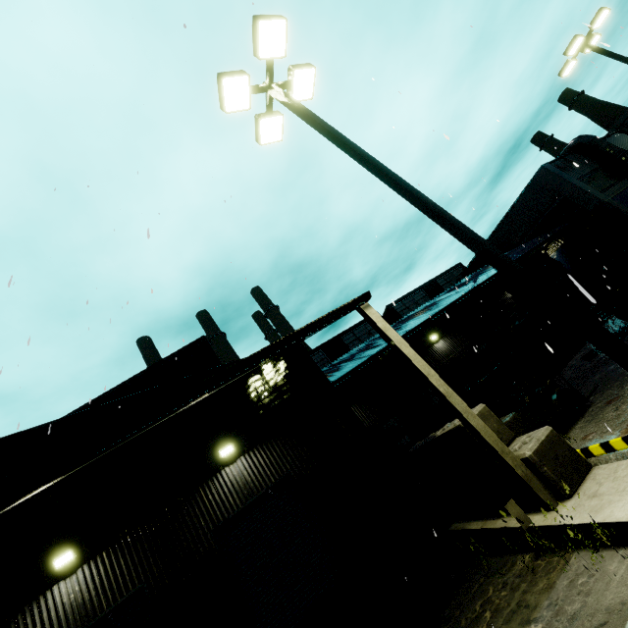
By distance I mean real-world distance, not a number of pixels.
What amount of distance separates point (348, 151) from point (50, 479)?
25.1 ft

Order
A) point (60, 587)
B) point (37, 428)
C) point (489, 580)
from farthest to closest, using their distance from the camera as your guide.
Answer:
point (37, 428), point (60, 587), point (489, 580)

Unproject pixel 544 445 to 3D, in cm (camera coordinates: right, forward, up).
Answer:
(454, 619, -260)

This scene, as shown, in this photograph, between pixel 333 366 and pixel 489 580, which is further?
pixel 333 366

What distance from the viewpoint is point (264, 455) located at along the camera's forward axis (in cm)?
1122

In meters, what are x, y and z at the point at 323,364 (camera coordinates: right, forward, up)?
(0.71, 23.83, -3.83)

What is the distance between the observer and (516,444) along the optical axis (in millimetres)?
6754

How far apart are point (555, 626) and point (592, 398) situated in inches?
266

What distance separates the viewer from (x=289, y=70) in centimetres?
727

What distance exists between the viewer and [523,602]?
516 cm

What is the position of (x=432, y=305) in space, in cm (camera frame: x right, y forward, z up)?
(762, 2023, 54)

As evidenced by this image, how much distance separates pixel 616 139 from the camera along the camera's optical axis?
97.2ft

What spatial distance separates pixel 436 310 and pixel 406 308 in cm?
1140

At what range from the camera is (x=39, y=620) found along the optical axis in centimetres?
825

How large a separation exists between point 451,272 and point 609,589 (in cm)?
3025

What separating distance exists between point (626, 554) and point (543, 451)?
1.92 metres

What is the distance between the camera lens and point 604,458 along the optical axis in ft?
19.3

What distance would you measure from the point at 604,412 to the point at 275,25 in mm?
11344

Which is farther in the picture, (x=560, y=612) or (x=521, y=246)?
(x=521, y=246)

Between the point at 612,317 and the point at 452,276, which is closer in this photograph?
the point at 612,317

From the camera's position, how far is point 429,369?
7.20 meters

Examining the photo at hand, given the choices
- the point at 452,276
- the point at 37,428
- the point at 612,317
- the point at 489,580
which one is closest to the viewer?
the point at 489,580

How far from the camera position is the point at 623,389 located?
7910 millimetres
